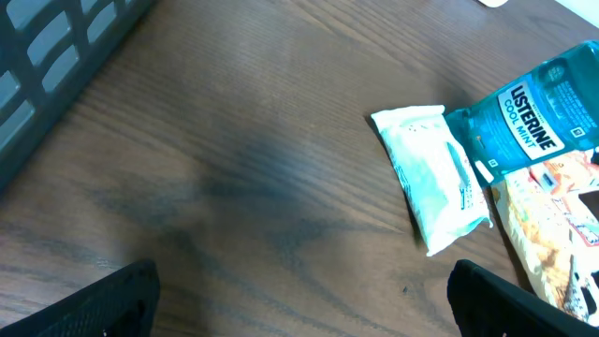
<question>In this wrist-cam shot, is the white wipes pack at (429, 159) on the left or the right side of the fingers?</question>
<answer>Right.</answer>
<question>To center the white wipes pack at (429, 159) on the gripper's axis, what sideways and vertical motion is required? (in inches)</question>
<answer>Right: 4.0 in, then down: 1.1 in.</answer>
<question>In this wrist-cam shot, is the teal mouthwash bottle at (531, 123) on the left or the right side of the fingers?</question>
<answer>Right.</answer>
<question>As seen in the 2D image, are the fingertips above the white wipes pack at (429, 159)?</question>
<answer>No.</answer>
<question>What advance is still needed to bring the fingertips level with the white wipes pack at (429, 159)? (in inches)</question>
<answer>Approx. 5.9 in.</answer>
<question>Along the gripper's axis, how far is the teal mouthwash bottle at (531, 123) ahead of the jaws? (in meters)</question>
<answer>Approx. 0.146 m.</answer>
